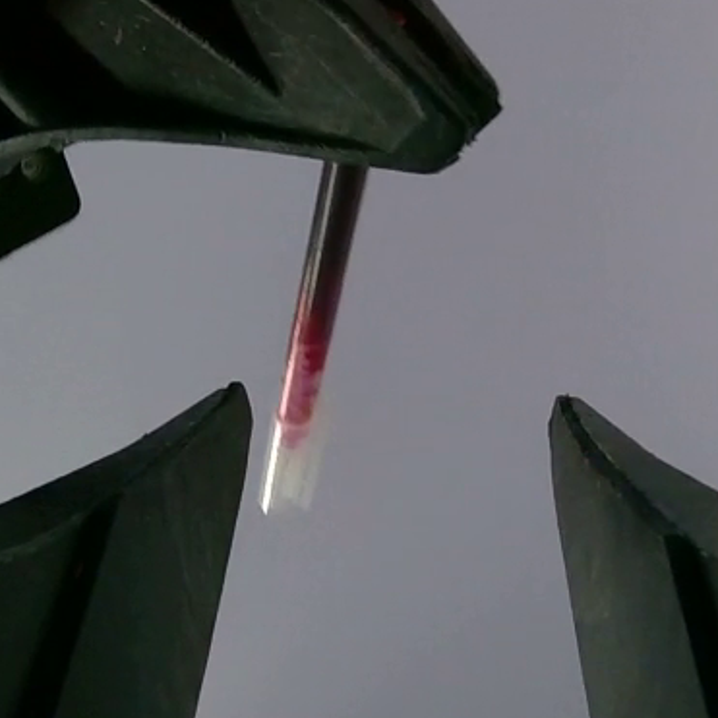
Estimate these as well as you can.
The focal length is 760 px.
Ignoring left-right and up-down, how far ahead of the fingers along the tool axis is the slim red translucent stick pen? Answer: 33 mm.
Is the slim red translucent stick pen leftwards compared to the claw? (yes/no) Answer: Yes.
